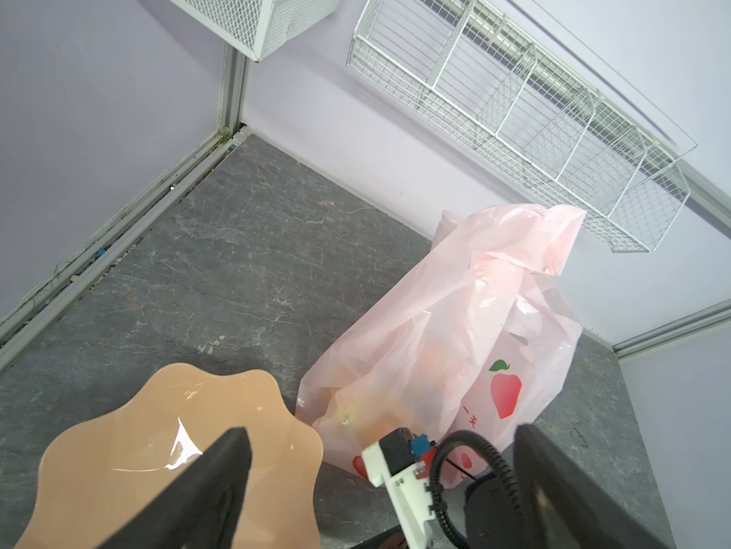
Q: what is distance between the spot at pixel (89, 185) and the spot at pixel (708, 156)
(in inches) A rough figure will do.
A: 38
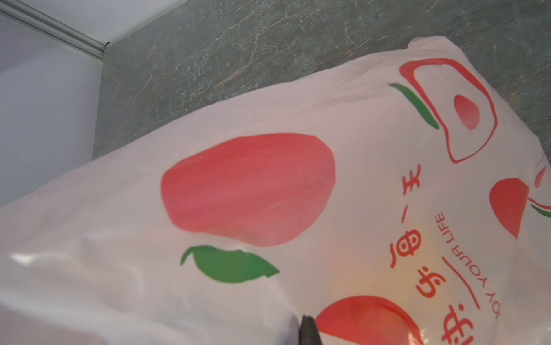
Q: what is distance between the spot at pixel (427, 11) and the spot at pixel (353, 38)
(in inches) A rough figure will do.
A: 3
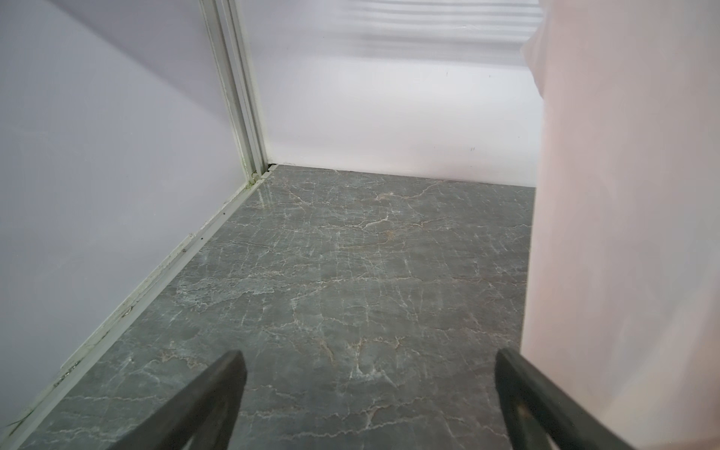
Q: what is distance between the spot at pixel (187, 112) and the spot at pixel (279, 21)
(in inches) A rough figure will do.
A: 7
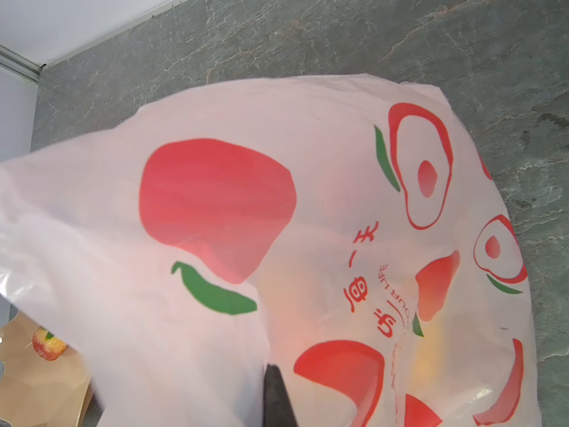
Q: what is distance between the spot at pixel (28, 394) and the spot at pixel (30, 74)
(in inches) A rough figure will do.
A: 26
